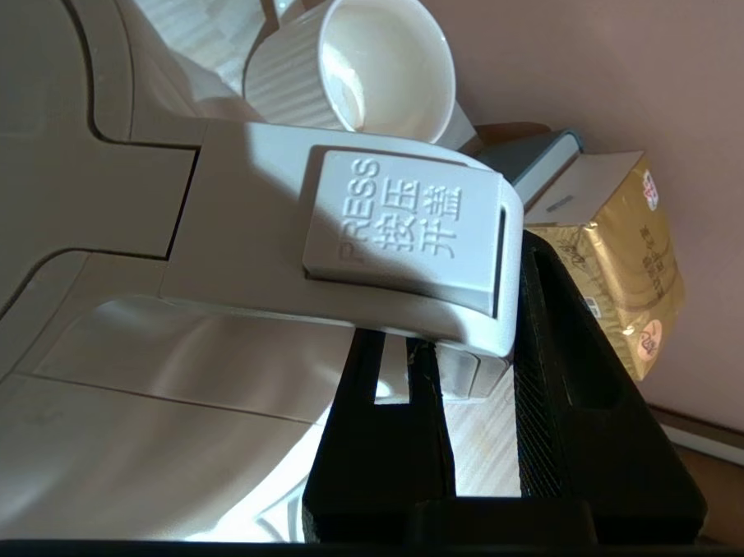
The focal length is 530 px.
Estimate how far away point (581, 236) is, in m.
0.32
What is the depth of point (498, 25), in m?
0.37
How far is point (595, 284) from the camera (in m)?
0.34
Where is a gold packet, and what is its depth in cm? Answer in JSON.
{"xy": [626, 262], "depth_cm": 34.1}
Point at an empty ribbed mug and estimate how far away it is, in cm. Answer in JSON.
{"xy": [363, 65], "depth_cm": 32.7}
